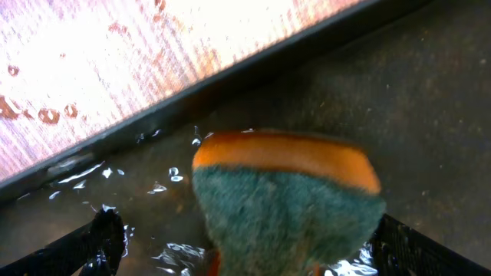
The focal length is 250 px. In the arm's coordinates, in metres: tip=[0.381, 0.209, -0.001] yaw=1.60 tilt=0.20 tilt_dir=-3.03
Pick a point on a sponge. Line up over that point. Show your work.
Sponge: pixel (287, 186)
Going straight down, the gripper lands at: (243, 217)
Error right in the image ≈ 0.013 m
Error up in the image ≈ 0.028 m
Image right, in the arm's axes = (cos(yaw), sin(yaw)) = (cos(1.60), sin(1.60)) = (-0.029, 1.000)
Image up, in the arm's axes = (-sin(yaw), cos(yaw)) = (-1.000, -0.029)
Move = error right × image right + error up × image up = 0.013 × (-0.029, 1.000) + 0.028 × (-1.000, -0.029) = (-0.028, 0.012) m
Target = tip + move = (0.381, 0.209) + (-0.028, 0.012) = (0.353, 0.221) m
Distance to move = √((-0.028)² + 0.012²) = 0.030 m
Lined up before moving (within 0.02 m)? 0.030 ≥ 0.02, so no
